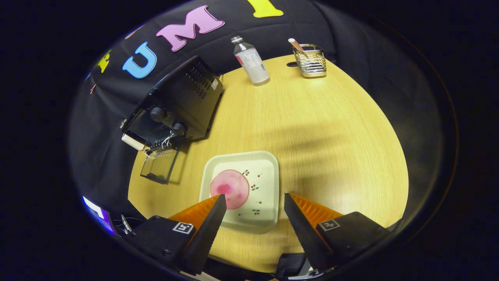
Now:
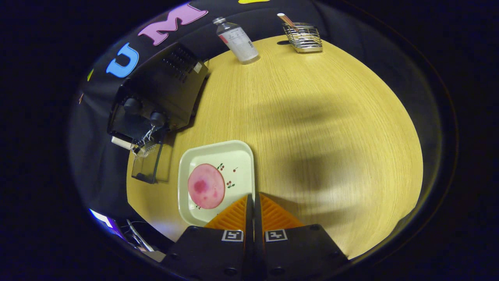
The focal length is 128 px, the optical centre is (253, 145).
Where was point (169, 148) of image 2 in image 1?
[183, 155]
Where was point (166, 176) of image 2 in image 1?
[178, 179]
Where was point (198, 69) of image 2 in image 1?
[215, 86]
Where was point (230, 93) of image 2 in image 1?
[243, 113]
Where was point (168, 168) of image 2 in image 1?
[181, 171]
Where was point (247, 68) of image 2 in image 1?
[258, 90]
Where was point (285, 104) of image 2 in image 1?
[287, 128]
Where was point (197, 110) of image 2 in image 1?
[211, 124]
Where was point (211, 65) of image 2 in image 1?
[226, 81]
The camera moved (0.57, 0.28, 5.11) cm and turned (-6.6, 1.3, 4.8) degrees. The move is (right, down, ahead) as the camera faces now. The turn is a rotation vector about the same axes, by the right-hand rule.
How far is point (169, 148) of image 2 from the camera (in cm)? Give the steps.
Match in image 1: (183, 155)
Lens distortion: too large to triangulate
Depth by eye: about 29.1 cm
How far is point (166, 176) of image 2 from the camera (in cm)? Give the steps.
Match in image 1: (178, 179)
Lens distortion: too large to triangulate
Depth by eye: about 26.5 cm
